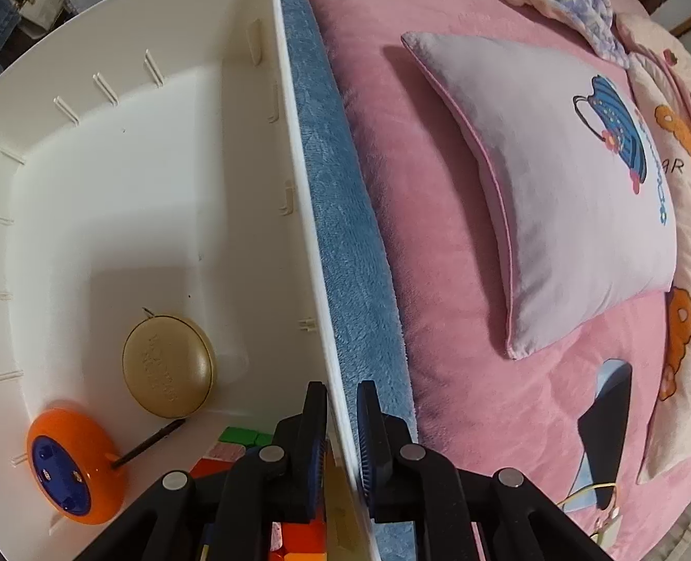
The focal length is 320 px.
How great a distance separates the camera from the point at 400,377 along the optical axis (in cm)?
16.4

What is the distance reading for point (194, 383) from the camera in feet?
0.446

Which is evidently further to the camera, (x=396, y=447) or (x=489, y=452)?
(x=489, y=452)

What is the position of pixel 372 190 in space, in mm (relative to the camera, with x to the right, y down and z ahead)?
(29, -98, 336)

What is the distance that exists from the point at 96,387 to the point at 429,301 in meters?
0.301

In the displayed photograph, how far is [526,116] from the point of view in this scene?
240mm

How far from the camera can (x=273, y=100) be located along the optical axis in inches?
6.51

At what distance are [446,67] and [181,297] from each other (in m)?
0.324

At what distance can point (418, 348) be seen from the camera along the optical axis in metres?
0.325

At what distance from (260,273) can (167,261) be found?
0.054 meters

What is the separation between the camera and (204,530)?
0.057m

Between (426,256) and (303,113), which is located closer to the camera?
(303,113)

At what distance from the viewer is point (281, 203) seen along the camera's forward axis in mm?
162

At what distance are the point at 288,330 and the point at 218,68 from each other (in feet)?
0.581

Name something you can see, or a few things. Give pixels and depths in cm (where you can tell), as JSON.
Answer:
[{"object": "tan round case", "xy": [167, 368], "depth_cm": 13.4}, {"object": "white bin", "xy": [306, 233], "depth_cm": 8.2}, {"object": "colour cube", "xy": [301, 548], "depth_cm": 9.4}, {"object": "pale pillow", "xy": [560, 171], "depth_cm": 23.6}, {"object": "pink bedspread", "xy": [467, 409], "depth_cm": 31.3}, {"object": "orange disc", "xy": [74, 466]}]

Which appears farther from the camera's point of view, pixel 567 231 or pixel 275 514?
pixel 567 231

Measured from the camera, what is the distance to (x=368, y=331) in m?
0.161

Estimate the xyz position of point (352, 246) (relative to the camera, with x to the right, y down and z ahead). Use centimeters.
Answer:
(0.4, -1.8, 16.5)
